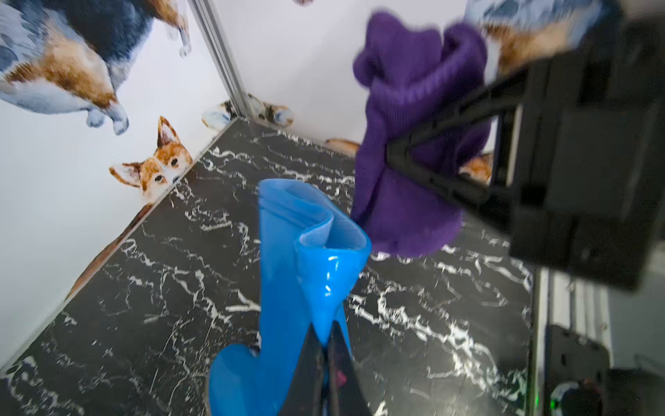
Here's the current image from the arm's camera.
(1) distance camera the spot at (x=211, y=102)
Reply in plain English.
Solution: The spot at (x=211, y=102) sits 567 mm from the camera.
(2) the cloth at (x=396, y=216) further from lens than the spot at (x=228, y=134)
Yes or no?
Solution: no
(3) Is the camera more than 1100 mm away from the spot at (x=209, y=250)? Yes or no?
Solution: no
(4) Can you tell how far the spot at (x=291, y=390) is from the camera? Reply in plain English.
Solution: The scene depth at the spot at (x=291, y=390) is 63 mm.
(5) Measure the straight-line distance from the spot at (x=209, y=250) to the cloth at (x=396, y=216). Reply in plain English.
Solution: The direct distance between the spot at (x=209, y=250) and the cloth at (x=396, y=216) works out to 399 mm.
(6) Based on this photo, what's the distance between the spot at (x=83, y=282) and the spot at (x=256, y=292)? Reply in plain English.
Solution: From the spot at (x=83, y=282) to the spot at (x=256, y=292) it is 332 mm.
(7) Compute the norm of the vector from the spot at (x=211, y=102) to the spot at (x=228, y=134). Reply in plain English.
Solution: The distance separating the spot at (x=211, y=102) and the spot at (x=228, y=134) is roughly 79 mm.
